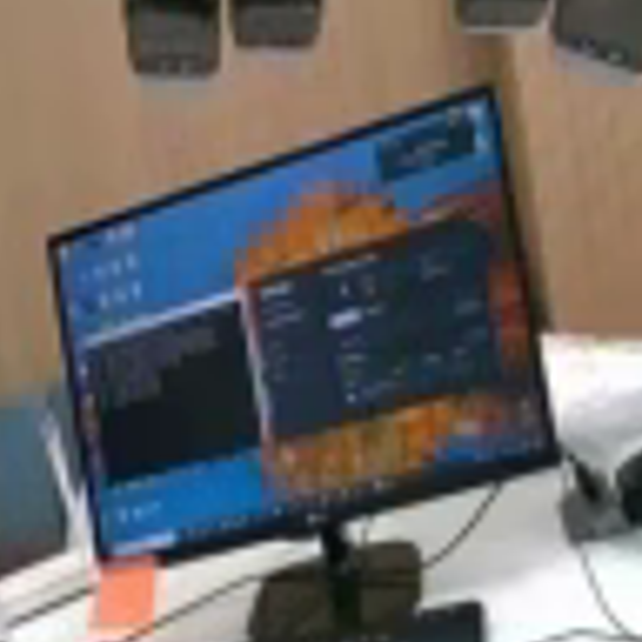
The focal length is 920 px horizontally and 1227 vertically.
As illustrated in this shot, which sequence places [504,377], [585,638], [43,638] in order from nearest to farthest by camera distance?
[585,638], [504,377], [43,638]

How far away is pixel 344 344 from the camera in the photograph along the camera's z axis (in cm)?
104.6

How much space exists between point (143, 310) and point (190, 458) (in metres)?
0.143

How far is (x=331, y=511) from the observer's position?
41.26 inches

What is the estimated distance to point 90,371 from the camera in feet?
3.583

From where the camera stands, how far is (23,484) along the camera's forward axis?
8.170 feet

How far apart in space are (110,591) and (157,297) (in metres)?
0.268

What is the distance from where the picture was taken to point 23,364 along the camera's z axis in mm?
2753

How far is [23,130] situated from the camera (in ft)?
8.865

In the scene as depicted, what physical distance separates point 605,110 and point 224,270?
1.675 meters

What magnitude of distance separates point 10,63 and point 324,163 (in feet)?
6.355

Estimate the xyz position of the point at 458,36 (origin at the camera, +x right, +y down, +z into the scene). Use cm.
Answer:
(39.2, -62.3, 272.8)

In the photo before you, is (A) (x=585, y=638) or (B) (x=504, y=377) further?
(B) (x=504, y=377)

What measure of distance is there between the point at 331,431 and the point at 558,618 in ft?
0.942

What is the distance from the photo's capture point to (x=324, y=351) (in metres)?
1.049

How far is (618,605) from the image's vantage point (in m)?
0.909

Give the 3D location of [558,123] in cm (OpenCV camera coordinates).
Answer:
(61.4, -38.7, 246.5)

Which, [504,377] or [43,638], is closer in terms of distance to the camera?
[504,377]

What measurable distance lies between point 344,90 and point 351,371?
1.779 m

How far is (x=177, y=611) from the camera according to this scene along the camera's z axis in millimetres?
1162

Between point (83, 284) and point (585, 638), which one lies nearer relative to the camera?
point (585, 638)

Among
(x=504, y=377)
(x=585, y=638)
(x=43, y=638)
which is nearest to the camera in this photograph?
(x=585, y=638)

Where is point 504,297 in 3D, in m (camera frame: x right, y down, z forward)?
(0.197, -0.018, 1.019)
